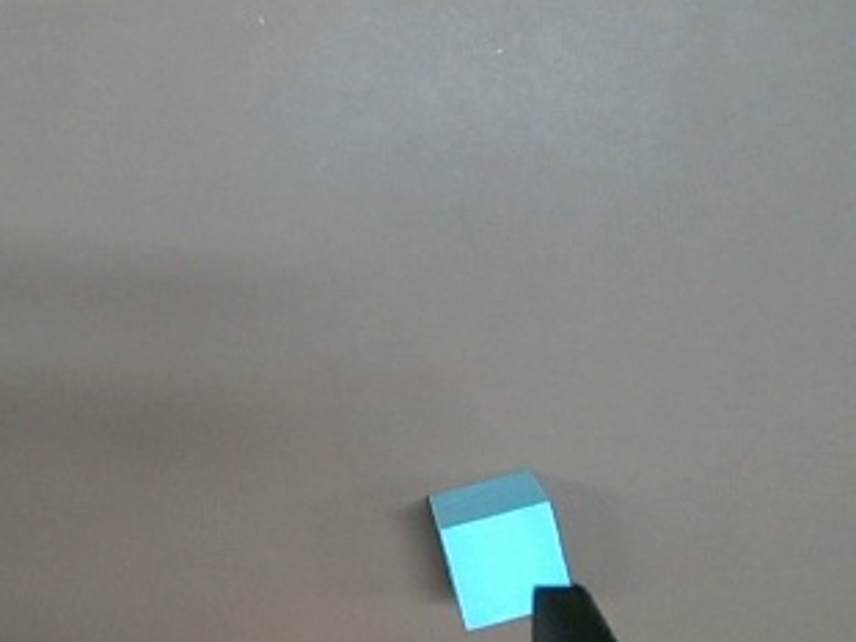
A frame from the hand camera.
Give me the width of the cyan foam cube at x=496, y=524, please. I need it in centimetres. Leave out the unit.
6.0

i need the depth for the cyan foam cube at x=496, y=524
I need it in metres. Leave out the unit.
0.570

